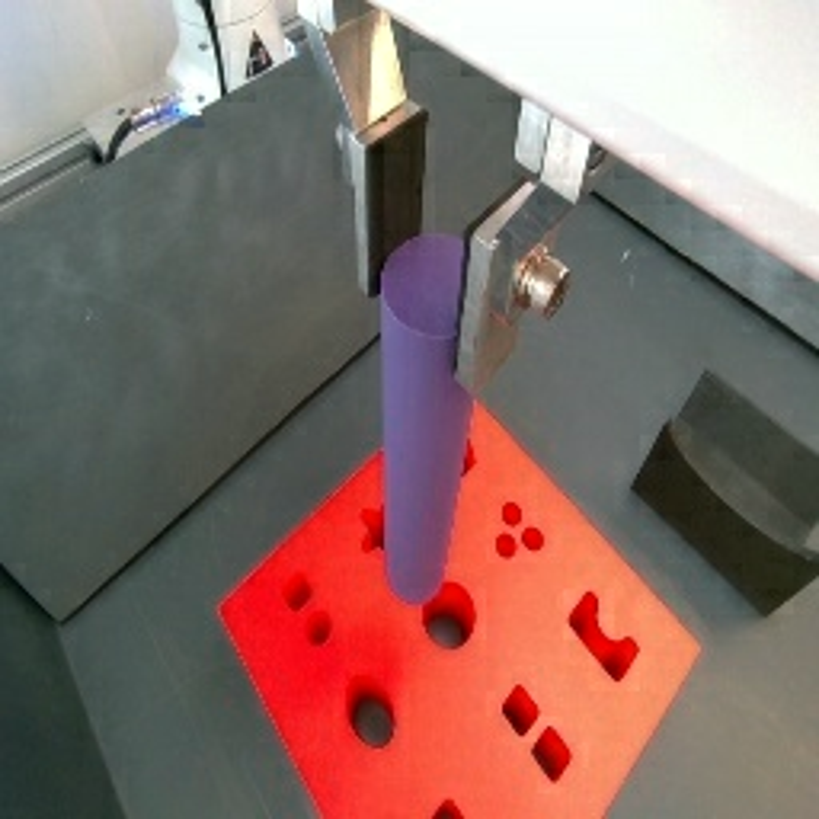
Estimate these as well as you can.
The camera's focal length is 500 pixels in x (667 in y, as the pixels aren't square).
**Measured side to side, is the long slim purple cylinder larger than 5cm? Return a boolean.**
false

**Can you estimate how long the long slim purple cylinder is (centimetres)? A rough figure will do.**
Looks like 15cm.

**What's the distance to the red block from the camera position (centimetres)? A rough figure will do.**
The depth is 32cm.

